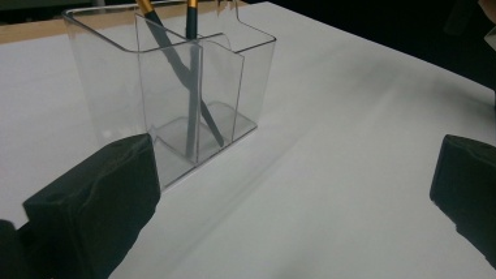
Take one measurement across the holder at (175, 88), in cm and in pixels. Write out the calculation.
Real span ≈ 12.9 cm
Edge pixels: (87, 101), (265, 86)
Apparent span = sqrt((265 - 87)^2 + (101 - 86)^2) = 179 px
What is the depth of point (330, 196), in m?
0.228
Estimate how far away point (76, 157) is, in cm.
20.6
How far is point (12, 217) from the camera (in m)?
0.163
